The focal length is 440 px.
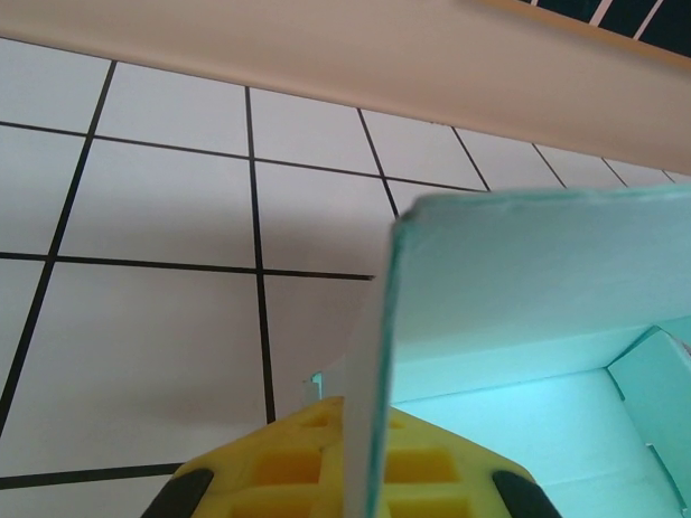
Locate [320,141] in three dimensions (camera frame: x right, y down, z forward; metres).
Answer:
(-0.019, -0.092, 0.346)

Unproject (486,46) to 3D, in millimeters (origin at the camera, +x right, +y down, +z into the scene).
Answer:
(132, -200, 415)

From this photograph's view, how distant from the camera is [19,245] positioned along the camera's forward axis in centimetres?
20.7

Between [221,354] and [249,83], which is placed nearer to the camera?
[221,354]

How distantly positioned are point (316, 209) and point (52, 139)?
0.163 meters

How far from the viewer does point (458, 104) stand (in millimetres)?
454

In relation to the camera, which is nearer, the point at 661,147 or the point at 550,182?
the point at 550,182

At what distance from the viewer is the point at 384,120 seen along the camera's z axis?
0.401 metres

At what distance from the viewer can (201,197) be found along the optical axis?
0.266m

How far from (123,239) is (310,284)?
10.1 cm

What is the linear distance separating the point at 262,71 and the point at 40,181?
0.219m

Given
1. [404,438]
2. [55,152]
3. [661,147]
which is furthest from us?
[661,147]

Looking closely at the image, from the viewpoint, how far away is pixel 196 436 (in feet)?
0.578

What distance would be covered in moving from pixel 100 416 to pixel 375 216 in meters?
0.201

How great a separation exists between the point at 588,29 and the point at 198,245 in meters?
0.417

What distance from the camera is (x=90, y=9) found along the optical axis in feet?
1.105

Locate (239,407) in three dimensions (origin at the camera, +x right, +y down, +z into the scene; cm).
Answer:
(-4.6, 6.4, 18.9)

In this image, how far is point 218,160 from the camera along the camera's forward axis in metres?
0.294

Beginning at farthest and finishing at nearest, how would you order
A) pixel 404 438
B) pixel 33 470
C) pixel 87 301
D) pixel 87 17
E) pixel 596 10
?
1. pixel 596 10
2. pixel 87 17
3. pixel 87 301
4. pixel 33 470
5. pixel 404 438

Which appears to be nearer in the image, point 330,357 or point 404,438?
point 404,438

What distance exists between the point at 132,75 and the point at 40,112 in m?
0.079

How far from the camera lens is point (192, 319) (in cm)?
21.0

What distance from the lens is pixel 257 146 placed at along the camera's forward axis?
317 millimetres
